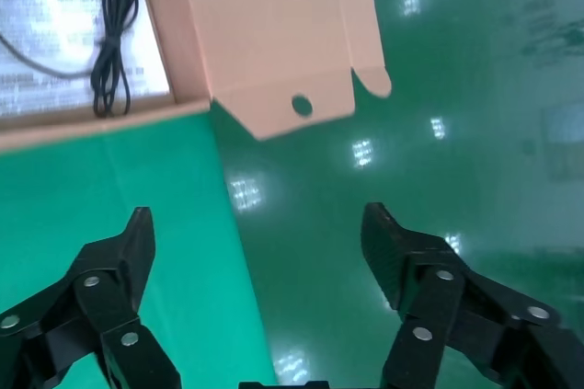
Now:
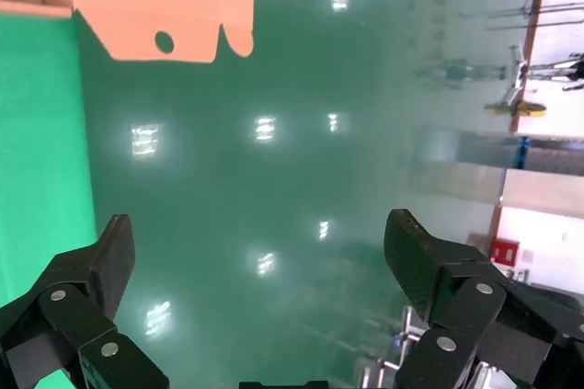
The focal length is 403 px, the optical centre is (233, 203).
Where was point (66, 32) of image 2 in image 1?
[202, 123]
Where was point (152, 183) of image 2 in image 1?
[308, 255]
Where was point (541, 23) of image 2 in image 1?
out of view
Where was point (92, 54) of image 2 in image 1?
[229, 138]
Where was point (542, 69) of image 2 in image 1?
out of view
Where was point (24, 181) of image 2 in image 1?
[190, 287]
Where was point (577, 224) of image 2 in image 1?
out of view
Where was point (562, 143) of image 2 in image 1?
out of view
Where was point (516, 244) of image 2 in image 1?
out of view
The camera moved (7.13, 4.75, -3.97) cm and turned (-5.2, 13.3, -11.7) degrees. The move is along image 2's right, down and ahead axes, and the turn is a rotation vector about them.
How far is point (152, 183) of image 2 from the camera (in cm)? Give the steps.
Match in image 1: (308, 255)
Lens distortion: small
With the camera's turn undone = (308, 255) rotated by (5.2, -13.3, 11.7) degrees = (206, 222)
Shift in x = 206 - 152 = 54 px
Pixels from centre = 206 - 233 = -27 px
Depth = (focal length * move right - pixels from centre * move ahead) / shift = (403 * 7.13 - (-27) * (-3.97)) / 54 = (2873.39 - 107.19) / 54 = 2766.2 / 54 = 51.2 cm
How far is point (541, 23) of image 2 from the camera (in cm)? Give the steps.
Match in image 1: out of view, so can't triangulate
Estimated depth ~ 414.6 cm
